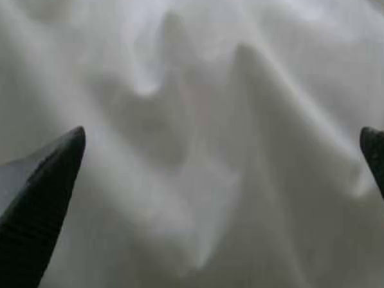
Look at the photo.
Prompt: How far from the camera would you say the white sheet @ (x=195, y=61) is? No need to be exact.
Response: 18 cm.

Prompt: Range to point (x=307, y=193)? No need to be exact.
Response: 18 cm.

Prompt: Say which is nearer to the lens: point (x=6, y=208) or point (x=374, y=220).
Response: Point (x=6, y=208).

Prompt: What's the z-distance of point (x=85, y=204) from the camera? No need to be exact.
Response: 16 cm.

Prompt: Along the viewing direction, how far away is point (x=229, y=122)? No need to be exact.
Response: 17 cm.

